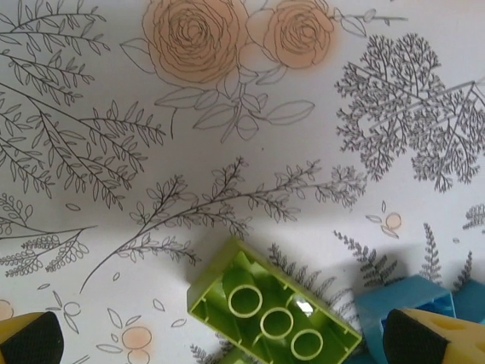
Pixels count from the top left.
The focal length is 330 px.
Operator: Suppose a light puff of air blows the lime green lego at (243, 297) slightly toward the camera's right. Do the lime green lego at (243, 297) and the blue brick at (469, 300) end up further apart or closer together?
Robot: closer together
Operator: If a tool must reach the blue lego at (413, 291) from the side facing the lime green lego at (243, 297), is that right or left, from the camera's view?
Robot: left
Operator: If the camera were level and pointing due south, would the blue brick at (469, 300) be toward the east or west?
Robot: west
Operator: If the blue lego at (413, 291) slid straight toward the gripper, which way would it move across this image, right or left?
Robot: left
